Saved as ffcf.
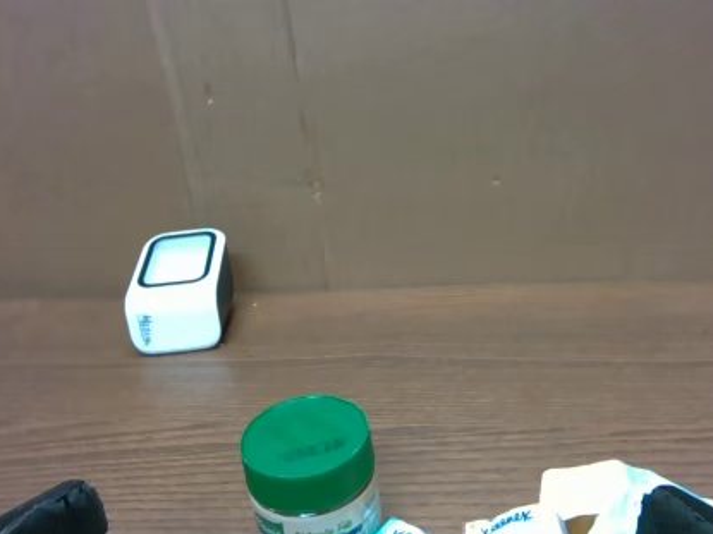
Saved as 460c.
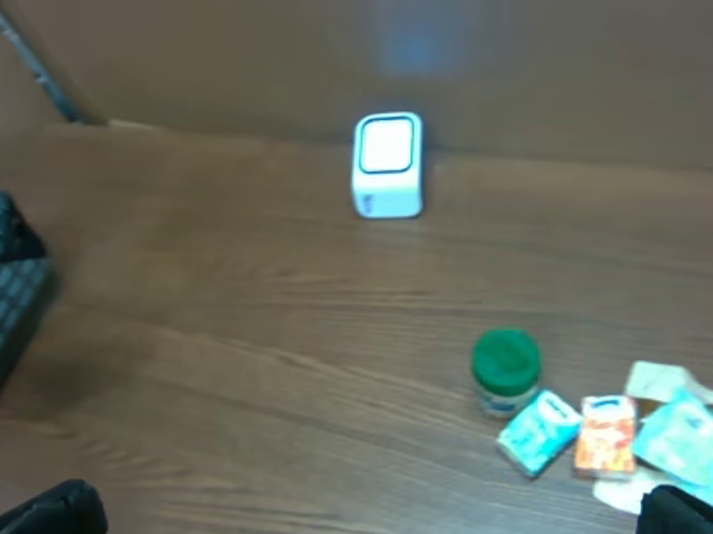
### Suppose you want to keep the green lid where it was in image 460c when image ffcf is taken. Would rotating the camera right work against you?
Yes

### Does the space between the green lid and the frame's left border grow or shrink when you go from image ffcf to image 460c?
Grow

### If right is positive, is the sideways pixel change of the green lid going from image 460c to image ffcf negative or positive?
Negative

